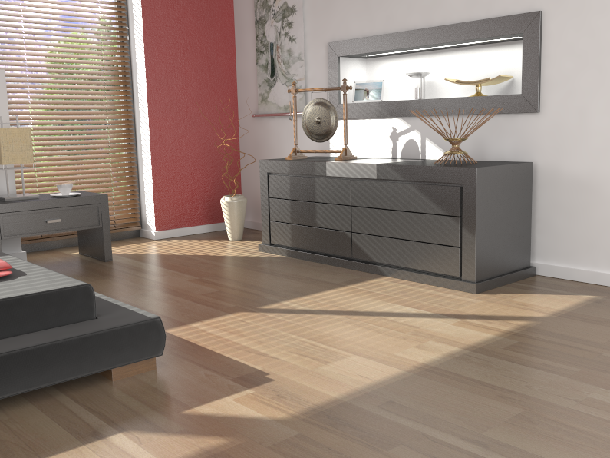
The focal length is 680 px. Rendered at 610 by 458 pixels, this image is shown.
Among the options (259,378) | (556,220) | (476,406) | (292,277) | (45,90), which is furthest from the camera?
(45,90)

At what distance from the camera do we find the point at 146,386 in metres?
2.21

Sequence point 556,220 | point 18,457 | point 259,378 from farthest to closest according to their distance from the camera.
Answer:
point 556,220
point 259,378
point 18,457

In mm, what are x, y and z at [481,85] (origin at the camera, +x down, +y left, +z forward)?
(-829, -1023, 3913)

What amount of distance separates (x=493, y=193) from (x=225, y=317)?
4.68 ft

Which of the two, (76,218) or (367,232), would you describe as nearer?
(367,232)

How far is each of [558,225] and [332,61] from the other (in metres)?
1.94

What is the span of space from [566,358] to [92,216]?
2984mm

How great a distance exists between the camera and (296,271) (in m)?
3.88

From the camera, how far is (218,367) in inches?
93.1

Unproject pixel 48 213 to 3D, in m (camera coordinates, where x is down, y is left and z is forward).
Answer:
(-0.09, 1.51, 4.08)

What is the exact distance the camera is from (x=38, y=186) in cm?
473

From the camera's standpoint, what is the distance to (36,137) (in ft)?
15.4

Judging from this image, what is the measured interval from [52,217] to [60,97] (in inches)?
42.9

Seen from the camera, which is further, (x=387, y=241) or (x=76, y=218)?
(x=76, y=218)

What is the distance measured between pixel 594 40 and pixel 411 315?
1624 millimetres

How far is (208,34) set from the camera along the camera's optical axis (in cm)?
528

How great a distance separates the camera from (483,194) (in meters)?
3.24

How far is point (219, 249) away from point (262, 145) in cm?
107

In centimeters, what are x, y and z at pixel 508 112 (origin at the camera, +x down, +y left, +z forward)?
(-63, -110, 363)

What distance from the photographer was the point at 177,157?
5.21 meters

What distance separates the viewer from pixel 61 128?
15.7ft

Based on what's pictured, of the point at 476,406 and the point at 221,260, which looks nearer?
the point at 476,406
